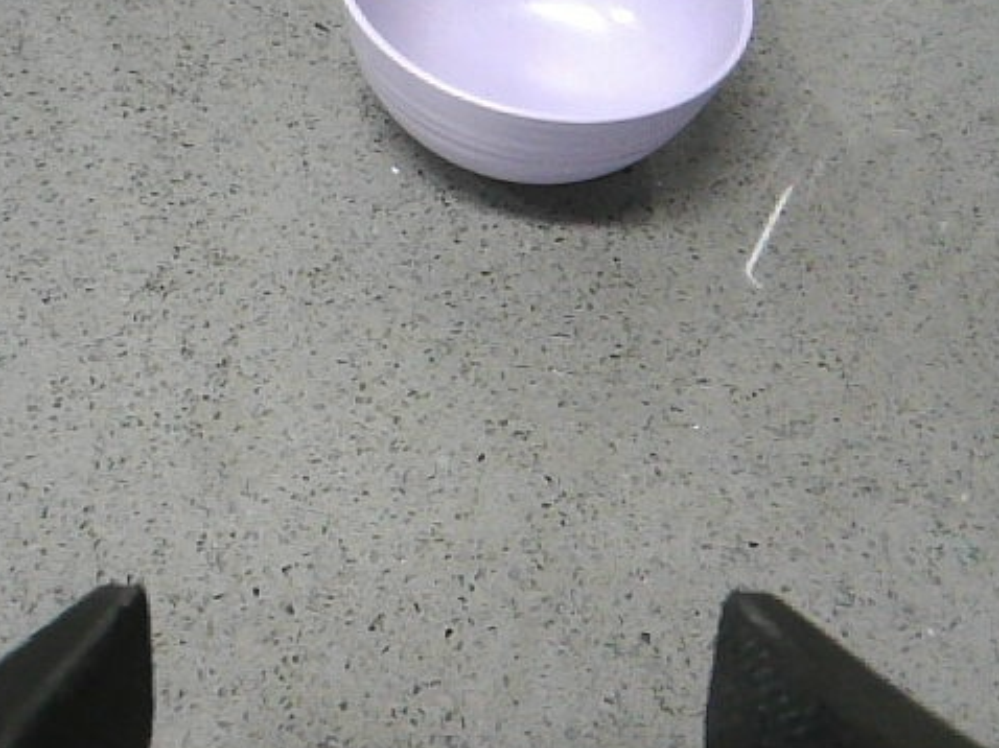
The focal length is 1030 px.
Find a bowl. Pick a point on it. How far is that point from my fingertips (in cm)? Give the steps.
Where the fingertips would meet: at (438, 663), depth ≈ 12.0 cm
Bowl: at (544, 44), depth ≈ 38.3 cm
Forward = object depth - fingertip depth = 38.3 - 12.0 = 26.3 cm
Right of the fingertips ≈ 3.9 cm
Down from the fingertips ≈ -16.3 cm
Total distance = √(forward² + right² + down²) = √(26.3² + 3.9² + (-16.3)²) = 31.2 cm
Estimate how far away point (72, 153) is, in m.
0.348
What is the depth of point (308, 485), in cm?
29.3
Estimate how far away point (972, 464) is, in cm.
32.2
